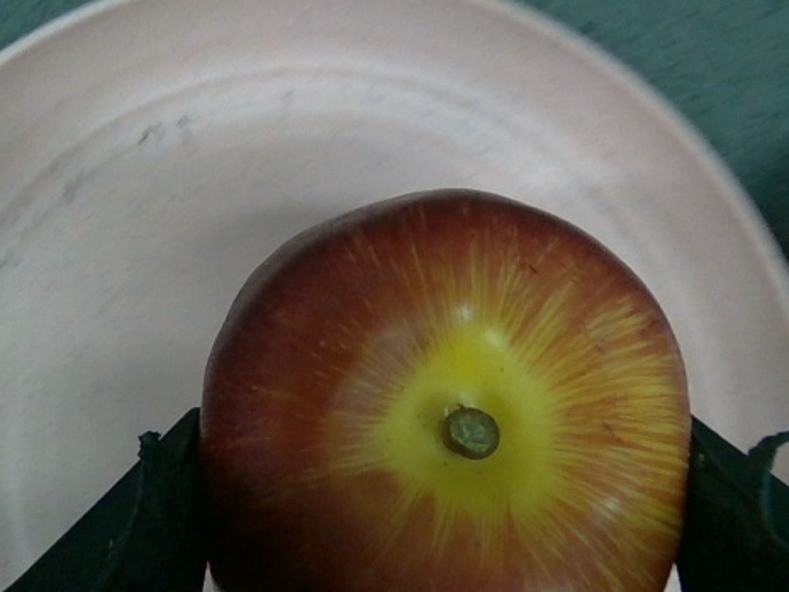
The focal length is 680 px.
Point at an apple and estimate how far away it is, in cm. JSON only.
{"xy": [445, 438], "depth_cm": 8.0}
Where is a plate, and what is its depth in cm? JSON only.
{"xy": [38, 260], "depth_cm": 15.9}
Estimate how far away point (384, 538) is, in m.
0.077
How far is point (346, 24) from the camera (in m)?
0.166
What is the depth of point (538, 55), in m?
0.168
